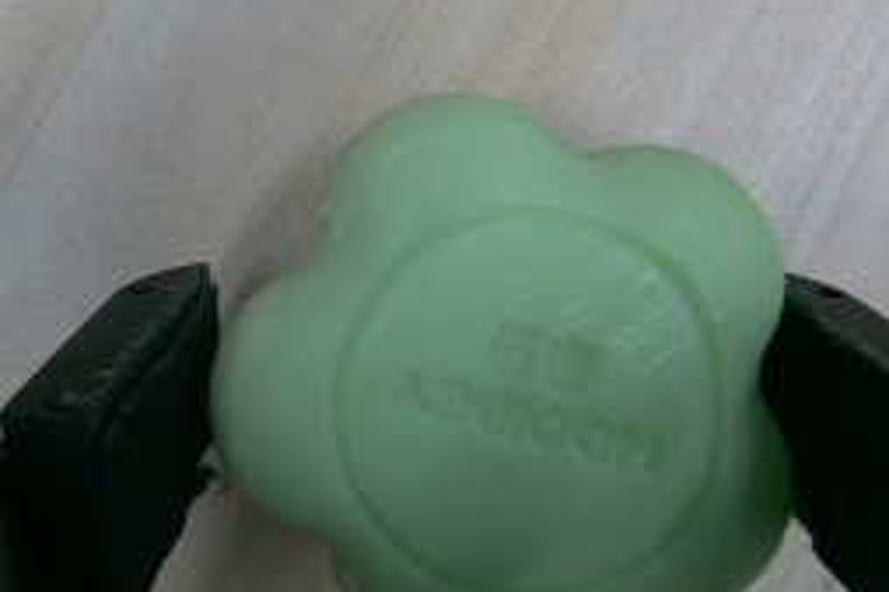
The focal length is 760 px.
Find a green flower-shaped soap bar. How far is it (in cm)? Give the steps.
Location: (491, 415)
Endpoints: (215, 392), (757, 392)
Apparent span = 757 − 215 = 542 px
Real span ≈ 5.5 cm
Depth = focal length × real span ÷ apparent span = 760 × 5.5 ÷ 542 = 7.7 cm
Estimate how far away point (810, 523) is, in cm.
8.2
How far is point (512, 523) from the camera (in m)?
0.074
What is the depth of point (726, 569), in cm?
7.7
